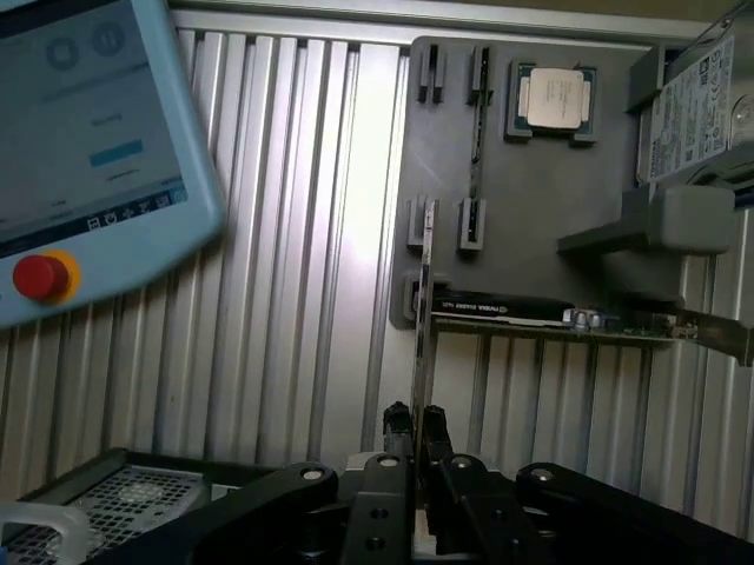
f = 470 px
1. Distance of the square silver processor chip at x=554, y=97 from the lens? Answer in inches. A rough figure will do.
13
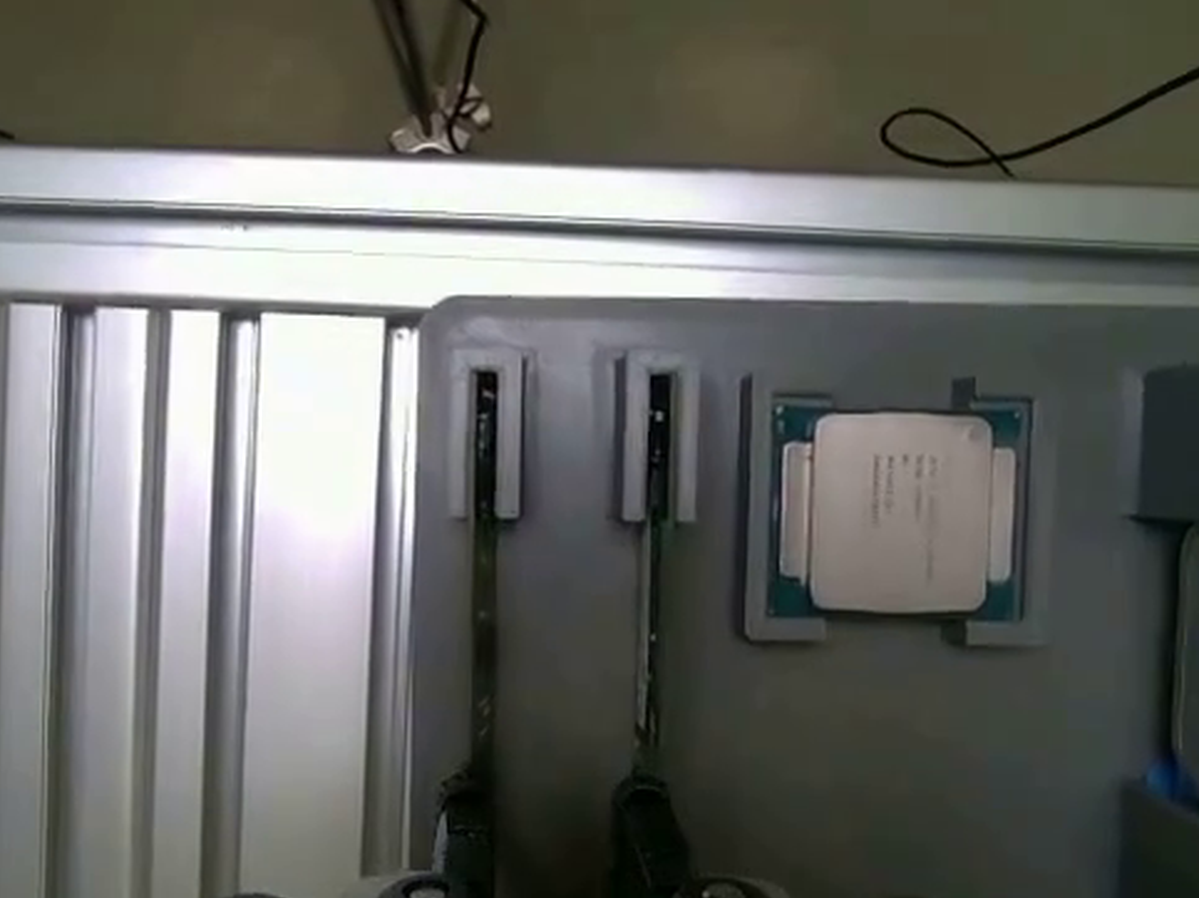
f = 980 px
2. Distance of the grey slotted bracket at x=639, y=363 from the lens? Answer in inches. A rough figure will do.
8
